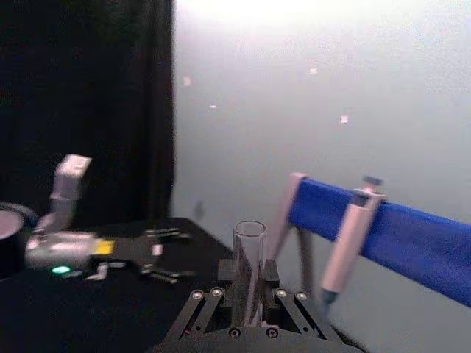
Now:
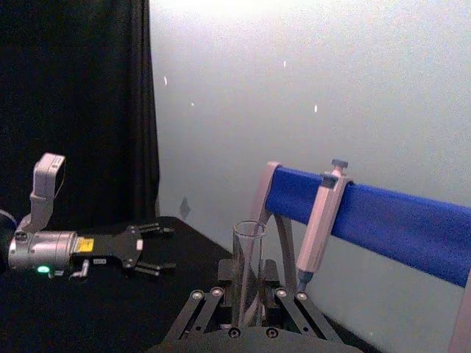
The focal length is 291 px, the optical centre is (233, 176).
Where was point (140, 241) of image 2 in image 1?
[156, 246]
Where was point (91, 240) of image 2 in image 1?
[109, 243]
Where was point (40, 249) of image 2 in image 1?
[58, 250]
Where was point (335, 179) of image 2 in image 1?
[367, 197]
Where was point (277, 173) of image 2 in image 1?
[302, 185]
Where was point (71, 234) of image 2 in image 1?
[88, 235]
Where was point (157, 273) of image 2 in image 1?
[173, 281]
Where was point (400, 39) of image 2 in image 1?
[442, 49]
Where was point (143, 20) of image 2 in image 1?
[166, 21]
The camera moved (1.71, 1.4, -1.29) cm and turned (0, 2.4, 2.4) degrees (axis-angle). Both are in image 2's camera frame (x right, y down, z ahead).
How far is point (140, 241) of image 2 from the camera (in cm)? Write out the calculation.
Match in image 1: (156, 246)
Lens distortion: small
Corrected for the turn = (156, 246) rotated by (0, -2.4, -2.4) degrees = (146, 250)
Parallax in y = 250 - 241 = 9 px, too small to triangulate
Depth ≈ 45.8 cm
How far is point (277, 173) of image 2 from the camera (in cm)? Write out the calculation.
Match in image 1: (302, 185)
Lens distortion: small
Corrected for the turn = (302, 185) rotated by (0, -2.4, -2.4) degrees = (290, 182)
Parallax in x = 290 - 277 = 13 px
Pixels from centre = 290 - 233 = 57 px
Depth = (focal length × move right - pixels from centre × move ahead) / parallax = (291 × 1.71 - 57 × (-1.29)) / 13 = (497.61 - (-73.53)) / 13 = 571.14 / 13 = 43.9 cm
